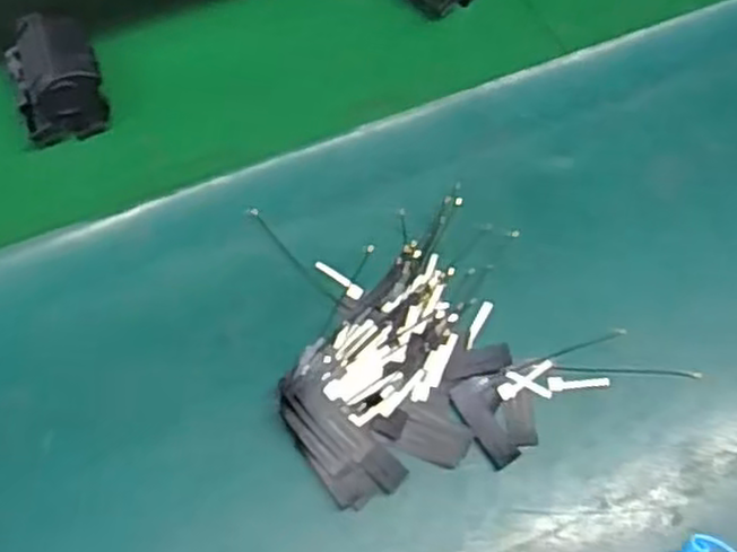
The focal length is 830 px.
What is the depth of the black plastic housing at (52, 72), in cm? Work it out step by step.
Opposite edges: (36, 13), (73, 140)
Real size: about 7.5 cm
Size in pixels = sqrt((73 - 36)^2 + (140 - 13)^2) = 132 px
Depth = focal length * real size / size in pixels = 830 * 7.5 / 132 = 47.2 cm
